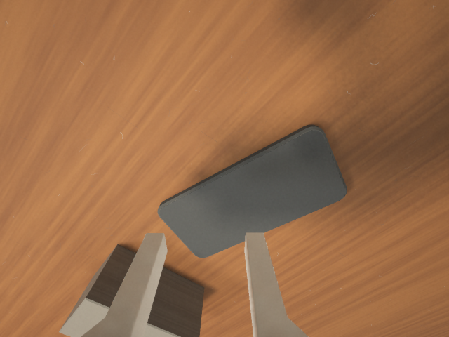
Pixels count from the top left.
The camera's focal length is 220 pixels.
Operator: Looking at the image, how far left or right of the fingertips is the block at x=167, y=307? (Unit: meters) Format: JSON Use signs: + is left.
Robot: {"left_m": 0.040}
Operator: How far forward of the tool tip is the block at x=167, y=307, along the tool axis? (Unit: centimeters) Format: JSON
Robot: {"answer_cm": 2.5}
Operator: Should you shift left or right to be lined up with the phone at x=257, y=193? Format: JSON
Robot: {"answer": "right"}
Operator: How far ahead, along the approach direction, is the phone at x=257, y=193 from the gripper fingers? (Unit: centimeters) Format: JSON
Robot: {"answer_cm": 5.4}
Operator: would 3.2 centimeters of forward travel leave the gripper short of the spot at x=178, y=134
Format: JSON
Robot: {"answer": true}
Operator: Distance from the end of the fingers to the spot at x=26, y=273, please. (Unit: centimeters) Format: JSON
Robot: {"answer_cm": 23.3}
